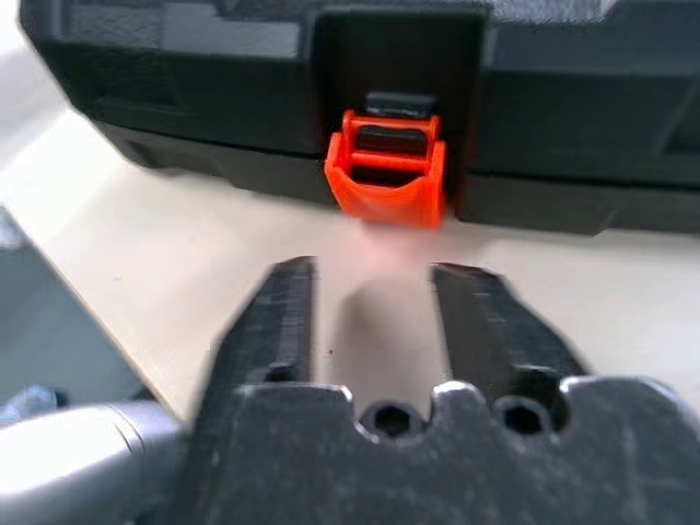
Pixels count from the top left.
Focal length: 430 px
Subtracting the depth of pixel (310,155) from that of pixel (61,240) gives 4.6 cm.
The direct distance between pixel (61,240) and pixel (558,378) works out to 17.0 cm.
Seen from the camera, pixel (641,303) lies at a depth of 10.8 cm.
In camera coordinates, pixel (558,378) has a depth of 6.2 cm.
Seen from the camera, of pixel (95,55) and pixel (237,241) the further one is pixel (237,241).
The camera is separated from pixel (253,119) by 10.8 cm.
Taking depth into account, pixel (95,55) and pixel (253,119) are 4.5 cm apart.
